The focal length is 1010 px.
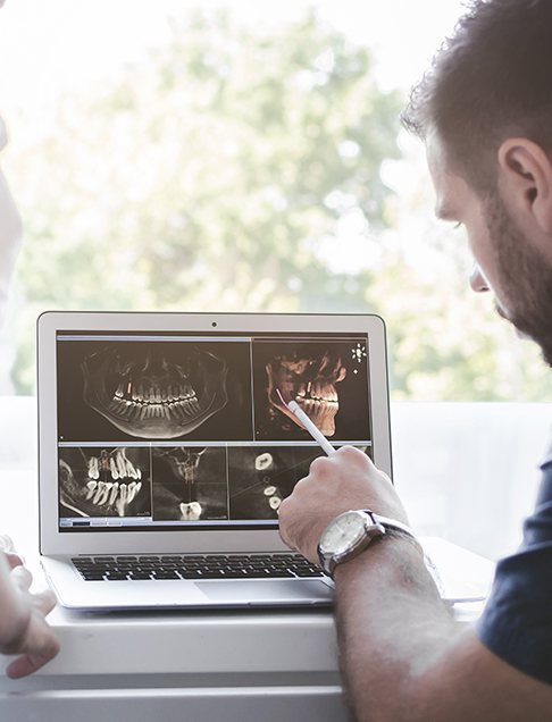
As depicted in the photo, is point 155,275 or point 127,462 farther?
point 155,275

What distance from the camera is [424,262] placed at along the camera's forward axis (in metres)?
6.21

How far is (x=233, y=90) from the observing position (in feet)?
21.4

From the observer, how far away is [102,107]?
6324 millimetres

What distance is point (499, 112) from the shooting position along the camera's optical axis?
83 centimetres

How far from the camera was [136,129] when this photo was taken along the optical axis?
639 cm

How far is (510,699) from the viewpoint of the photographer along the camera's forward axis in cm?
67

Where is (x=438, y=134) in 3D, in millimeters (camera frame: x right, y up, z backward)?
(146, 203, -909)

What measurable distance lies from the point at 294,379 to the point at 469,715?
22.7 inches

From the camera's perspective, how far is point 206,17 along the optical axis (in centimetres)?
661

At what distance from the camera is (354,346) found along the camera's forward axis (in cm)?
125

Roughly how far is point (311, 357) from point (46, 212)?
524cm

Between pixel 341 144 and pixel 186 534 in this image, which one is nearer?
pixel 186 534

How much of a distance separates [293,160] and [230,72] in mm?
709

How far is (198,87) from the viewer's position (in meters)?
6.51

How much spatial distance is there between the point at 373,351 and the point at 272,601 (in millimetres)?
446

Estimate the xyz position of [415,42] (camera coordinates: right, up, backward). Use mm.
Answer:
(736, 1686, -5359)

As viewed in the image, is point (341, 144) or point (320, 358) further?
point (341, 144)

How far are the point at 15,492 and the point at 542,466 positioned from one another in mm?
868

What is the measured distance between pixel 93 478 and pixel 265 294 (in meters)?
5.29

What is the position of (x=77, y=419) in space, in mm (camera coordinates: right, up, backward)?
(-227, -67, -1162)
